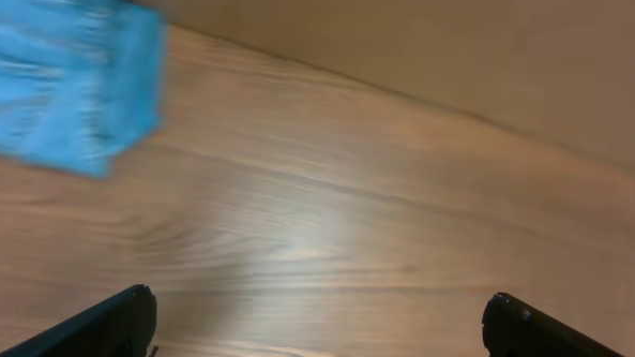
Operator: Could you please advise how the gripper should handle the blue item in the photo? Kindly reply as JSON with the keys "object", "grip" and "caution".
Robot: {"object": "blue item that looks like folded cloth", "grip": "pinch a thick folded edge gently but firmly", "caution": "lift slowly so that it does not unfold or slip"}
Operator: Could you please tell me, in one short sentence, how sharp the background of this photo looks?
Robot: The background is blurry and out of focus.
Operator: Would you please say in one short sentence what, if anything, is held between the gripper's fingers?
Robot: The gripper is not holding anything, as the space between its fingers is empty.
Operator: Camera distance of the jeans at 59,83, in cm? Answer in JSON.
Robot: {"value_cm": 36.7}
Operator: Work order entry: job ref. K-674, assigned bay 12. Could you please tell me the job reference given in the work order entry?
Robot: It is K-674.
